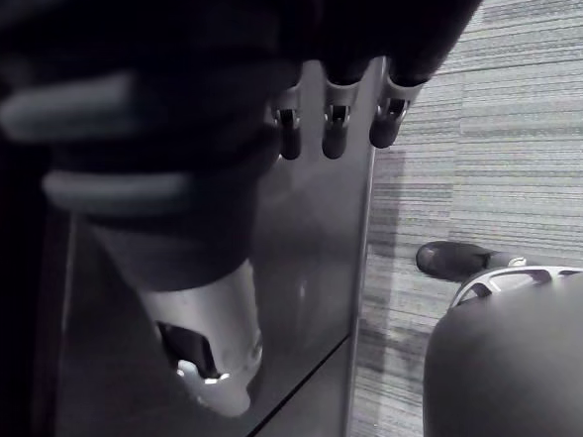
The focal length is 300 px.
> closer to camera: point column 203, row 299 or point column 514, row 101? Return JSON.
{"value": "point column 203, row 299"}
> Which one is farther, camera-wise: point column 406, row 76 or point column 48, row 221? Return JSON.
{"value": "point column 406, row 76"}
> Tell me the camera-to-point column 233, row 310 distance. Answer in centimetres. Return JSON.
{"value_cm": 6.8}
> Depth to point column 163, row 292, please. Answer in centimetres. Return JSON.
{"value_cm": 6.0}
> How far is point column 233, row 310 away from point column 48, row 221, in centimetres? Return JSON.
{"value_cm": 4.4}
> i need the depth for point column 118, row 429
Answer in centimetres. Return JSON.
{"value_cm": 8.6}
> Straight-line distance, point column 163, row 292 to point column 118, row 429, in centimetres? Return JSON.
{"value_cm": 6.1}
